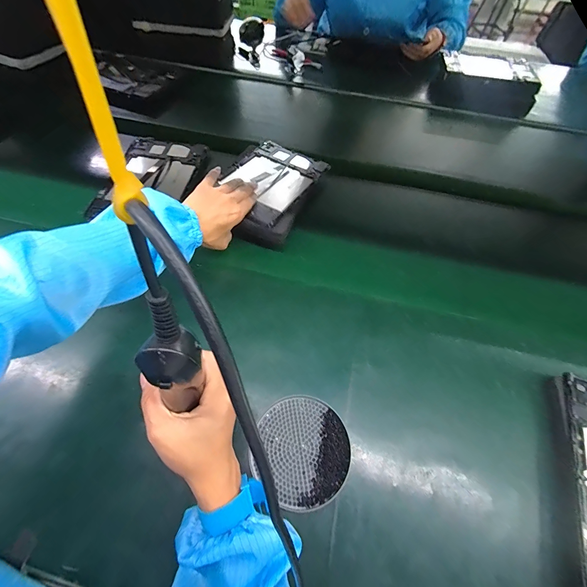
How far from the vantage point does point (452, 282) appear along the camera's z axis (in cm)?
48.1

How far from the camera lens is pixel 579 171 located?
2.413 feet

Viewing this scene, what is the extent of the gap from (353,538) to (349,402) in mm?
134

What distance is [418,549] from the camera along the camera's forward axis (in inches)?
11.65

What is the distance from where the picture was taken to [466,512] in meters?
0.313

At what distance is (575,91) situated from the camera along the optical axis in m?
1.021

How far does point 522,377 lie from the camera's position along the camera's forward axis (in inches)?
15.23

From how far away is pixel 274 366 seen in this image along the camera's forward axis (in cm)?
40.8

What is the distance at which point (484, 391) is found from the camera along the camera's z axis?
372 millimetres

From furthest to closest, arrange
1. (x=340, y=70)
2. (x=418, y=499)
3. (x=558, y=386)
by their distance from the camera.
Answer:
(x=340, y=70) → (x=558, y=386) → (x=418, y=499)

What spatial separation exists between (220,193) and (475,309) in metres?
0.418

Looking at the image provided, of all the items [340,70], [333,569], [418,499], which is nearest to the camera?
[333,569]

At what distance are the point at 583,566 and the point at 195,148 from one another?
2.608ft

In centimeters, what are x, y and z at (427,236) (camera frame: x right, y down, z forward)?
(24.6, -10.4, 53.9)

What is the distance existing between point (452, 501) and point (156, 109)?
0.905 meters

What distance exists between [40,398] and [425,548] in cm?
46.1

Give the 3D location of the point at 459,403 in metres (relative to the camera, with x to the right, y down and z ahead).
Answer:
(0.207, 0.137, 0.368)

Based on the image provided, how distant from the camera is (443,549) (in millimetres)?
300

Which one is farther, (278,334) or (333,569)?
(278,334)

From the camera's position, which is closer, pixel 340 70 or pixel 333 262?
pixel 333 262

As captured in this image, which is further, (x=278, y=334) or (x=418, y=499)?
(x=278, y=334)

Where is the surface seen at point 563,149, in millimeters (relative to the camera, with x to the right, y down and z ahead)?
(681, -365, 745)

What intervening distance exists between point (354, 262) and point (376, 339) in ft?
0.449
